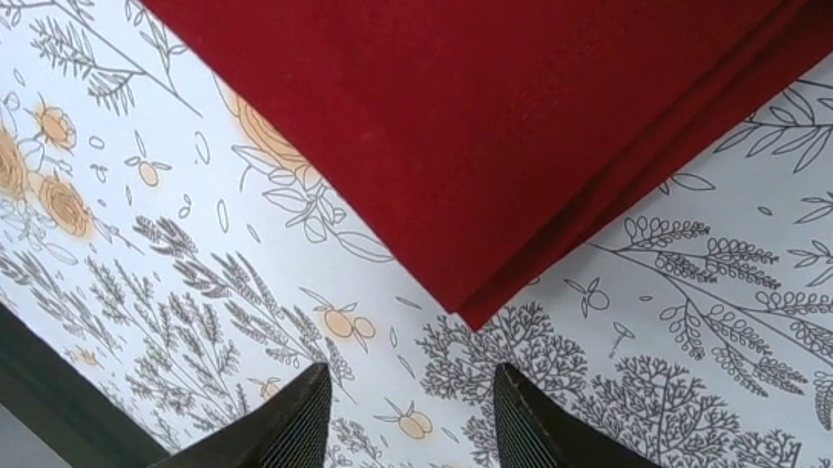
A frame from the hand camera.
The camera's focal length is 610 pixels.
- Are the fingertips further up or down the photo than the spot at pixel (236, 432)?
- up
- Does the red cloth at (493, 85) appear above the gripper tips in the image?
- yes
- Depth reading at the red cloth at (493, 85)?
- 136 mm
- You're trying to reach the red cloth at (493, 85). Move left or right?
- right
